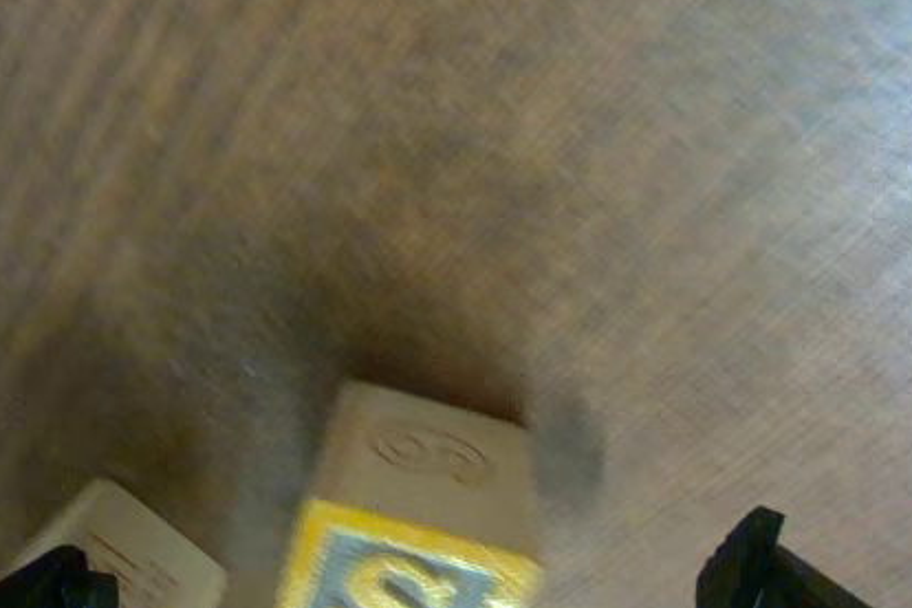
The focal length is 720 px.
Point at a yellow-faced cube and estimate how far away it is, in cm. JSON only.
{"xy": [410, 576], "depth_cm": 9.3}
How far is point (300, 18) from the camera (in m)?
0.098
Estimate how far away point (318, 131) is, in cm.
10.4
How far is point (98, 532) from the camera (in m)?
0.125
